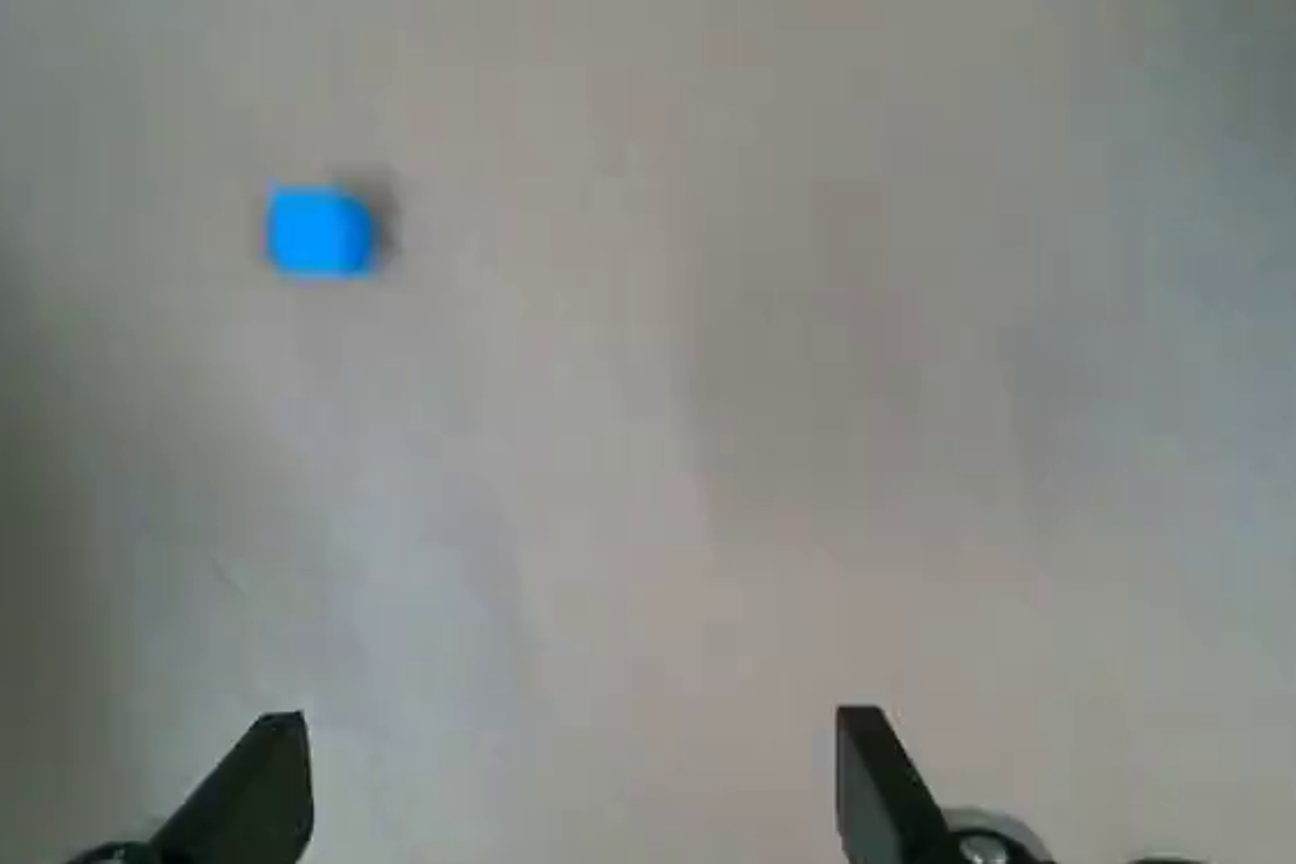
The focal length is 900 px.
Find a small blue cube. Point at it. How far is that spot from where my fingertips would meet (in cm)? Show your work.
Where the fingertips would meet: at (581, 715), depth ~ 15.6 cm
Small blue cube: at (321, 231), depth ~ 23.8 cm
Forward = object depth - fingertip depth = 23.8 - 15.6 = 8.2 cm
Right of the fingertips ~ -7.4 cm
Down from the fingertips ~ -10.0 cm
Distance = sqrt(forward**2 + right**2 + down**2) = sqrt(8.2**2 + (-7.4)**2 + (-10.0)**2) = 14.9 cm
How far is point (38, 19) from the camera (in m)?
0.274
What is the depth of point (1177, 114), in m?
0.225
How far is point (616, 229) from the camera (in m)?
0.255
